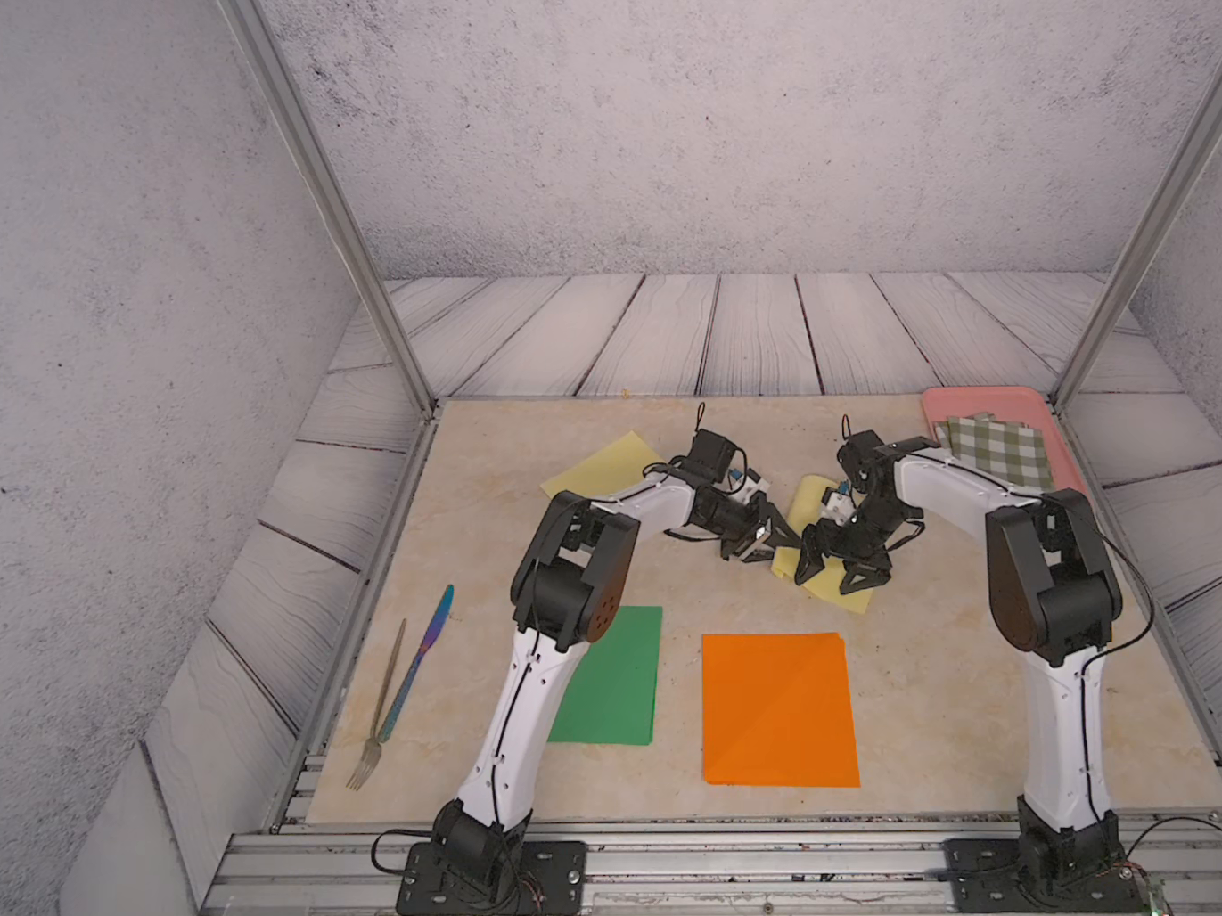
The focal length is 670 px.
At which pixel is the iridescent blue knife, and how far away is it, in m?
(437, 625), 0.951 m
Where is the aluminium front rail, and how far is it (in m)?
(660, 888), 0.741 m
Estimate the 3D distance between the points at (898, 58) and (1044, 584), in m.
0.668
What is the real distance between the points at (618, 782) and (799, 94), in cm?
89.9
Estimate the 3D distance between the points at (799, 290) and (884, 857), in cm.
80.1
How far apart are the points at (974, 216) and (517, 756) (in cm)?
93.7
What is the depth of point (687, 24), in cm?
81.6
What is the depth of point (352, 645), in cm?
95.7
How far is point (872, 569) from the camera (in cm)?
89.7
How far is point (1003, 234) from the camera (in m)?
1.031
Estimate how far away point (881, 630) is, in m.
0.944
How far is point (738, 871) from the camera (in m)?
0.758
